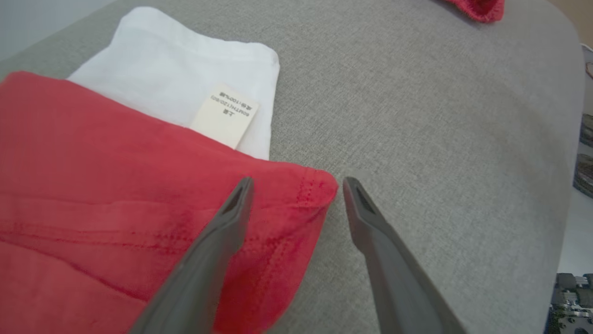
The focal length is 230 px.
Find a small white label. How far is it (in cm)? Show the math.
Position in the image: (227, 112)
Opposite edges: (203, 104), (246, 128)
Size in the image = √((246 − 203)² + (128 − 104)²) = 49 px
Actual size ≈ 2.8 cm
Depth = focal length × actual size / size in the image = 230 × 2.8 / 49 = 13.1 cm
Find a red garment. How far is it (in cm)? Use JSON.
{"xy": [118, 181], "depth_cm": 10.3}
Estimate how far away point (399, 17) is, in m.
0.201
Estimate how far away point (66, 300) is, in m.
0.082
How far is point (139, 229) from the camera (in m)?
0.096
